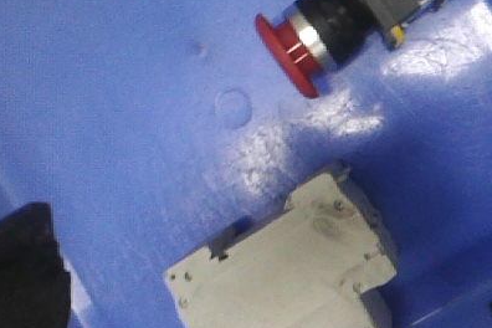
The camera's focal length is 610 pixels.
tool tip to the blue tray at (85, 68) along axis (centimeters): 15.3
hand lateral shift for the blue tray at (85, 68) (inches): left: 3.4
